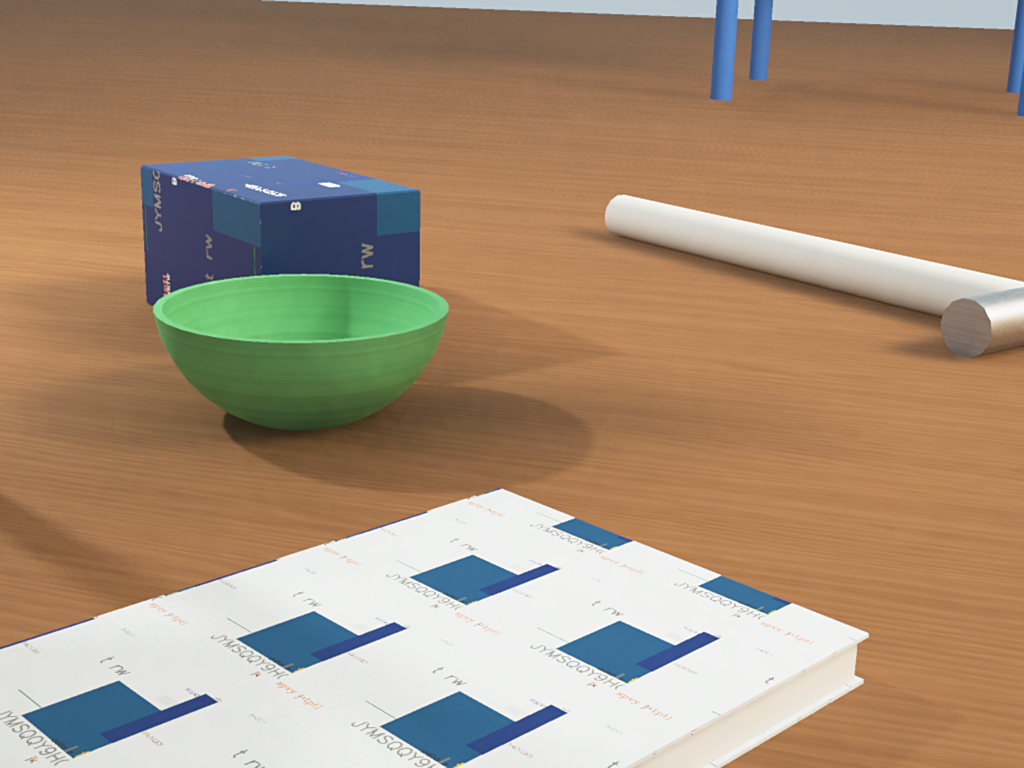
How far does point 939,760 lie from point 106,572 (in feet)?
0.73

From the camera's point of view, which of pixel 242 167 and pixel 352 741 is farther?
pixel 242 167

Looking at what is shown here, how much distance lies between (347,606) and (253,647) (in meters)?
0.03

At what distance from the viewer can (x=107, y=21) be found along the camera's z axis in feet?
11.14

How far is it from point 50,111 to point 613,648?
51.58 inches

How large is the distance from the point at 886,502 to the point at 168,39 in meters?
2.54

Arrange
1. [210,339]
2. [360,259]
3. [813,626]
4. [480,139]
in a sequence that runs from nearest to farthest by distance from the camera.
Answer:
[813,626] → [210,339] → [360,259] → [480,139]

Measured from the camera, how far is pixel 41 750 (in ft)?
0.91

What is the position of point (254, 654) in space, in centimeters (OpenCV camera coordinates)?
(-5.8, 6.1, 31.7)

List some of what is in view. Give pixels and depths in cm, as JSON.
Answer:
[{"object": "box", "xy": [273, 223], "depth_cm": 57.8}]

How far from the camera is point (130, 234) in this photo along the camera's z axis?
85.1 centimetres

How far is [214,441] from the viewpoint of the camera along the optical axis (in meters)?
0.49

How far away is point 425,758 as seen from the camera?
27.8 centimetres

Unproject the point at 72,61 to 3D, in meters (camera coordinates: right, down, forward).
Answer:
(-0.668, -0.490, 2.152)

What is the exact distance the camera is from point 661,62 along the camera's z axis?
251.9 cm

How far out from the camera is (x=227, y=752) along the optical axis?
0.911 ft

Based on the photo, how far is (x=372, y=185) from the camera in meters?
0.62

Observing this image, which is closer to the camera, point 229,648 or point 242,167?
point 229,648
